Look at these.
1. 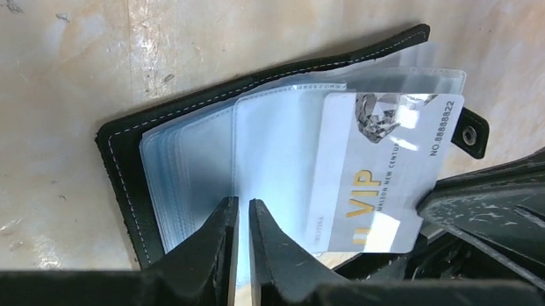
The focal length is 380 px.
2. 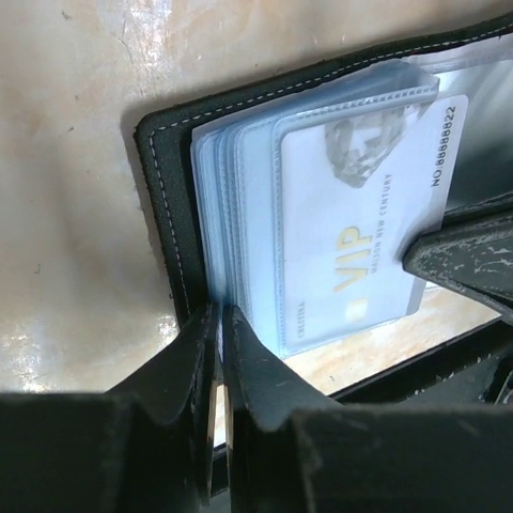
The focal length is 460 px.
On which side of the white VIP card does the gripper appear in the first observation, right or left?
left
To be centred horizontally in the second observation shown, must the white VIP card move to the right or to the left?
left
